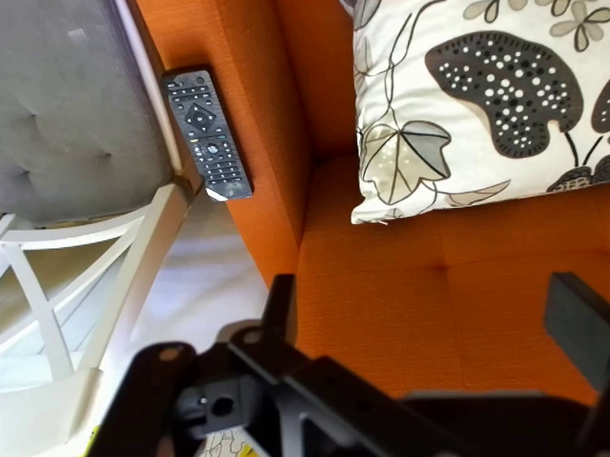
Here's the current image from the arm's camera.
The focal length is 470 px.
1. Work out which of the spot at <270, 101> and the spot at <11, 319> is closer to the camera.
The spot at <270, 101>.
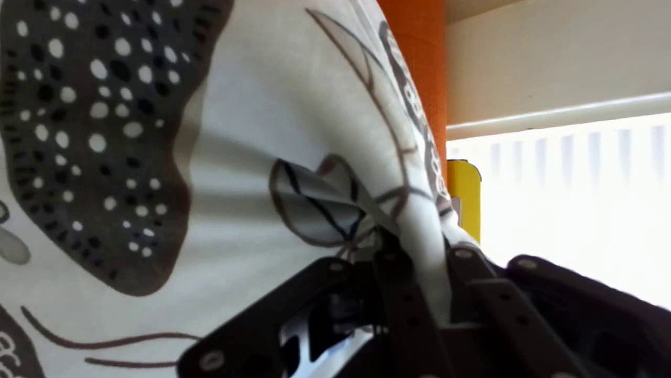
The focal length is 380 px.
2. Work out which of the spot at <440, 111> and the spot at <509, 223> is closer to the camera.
The spot at <440, 111>.
